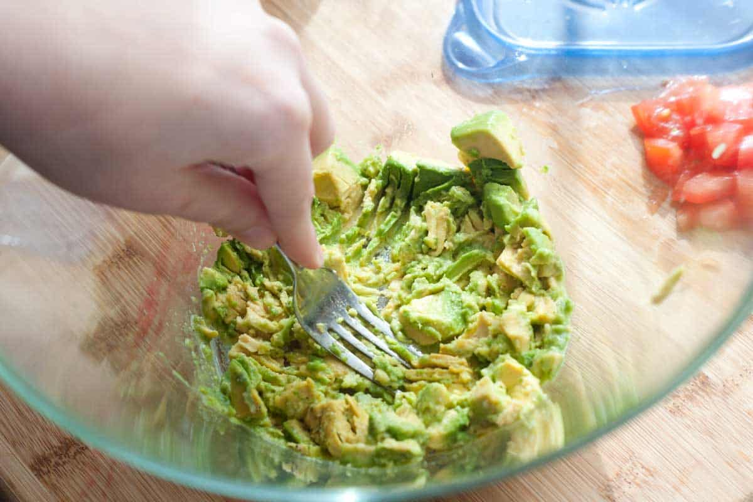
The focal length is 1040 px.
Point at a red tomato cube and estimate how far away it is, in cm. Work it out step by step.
Location: (708, 187)
Endpoints: (682, 192), (734, 182)
Size in pixels = √((734 − 682)² + (192 − 182)²) = 53 px
True size ≈ 2.0 cm
Depth = focal length × true size ÷ size in pixels = 1040 × 2.0 ÷ 53 = 39.2 cm
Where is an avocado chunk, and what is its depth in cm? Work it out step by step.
Location: (489, 138)
Endpoints: (453, 127), (523, 149)
Size in pixels = √((523 − 453)² + (149 − 127)²) = 73 px
True size ≈ 2.8 cm
Depth = focal length × true size ÷ size in pixels = 1040 × 2.8 ÷ 73 = 39.9 cm
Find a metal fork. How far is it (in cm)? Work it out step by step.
Location: (334, 312)
Endpoints: (275, 246), (411, 366)
Size in pixels = √((411 − 275)² + (366 − 246)²) = 181 px
True size ≈ 7.0 cm
Depth = focal length × true size ÷ size in pixels = 1040 × 7.0 ÷ 181 = 40.2 cm
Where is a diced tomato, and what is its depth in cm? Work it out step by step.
Location: (659, 121)
Endpoints: (633, 105), (686, 137)
Size in pixels = √((686 − 633)² + (137 − 105)²) = 62 px
True size ≈ 2.4 cm
Depth = focal length × true size ÷ size in pixels = 1040 × 2.4 ÷ 62 = 40.3 cm
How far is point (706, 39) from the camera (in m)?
0.433
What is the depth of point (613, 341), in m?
0.364
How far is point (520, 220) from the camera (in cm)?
39.3
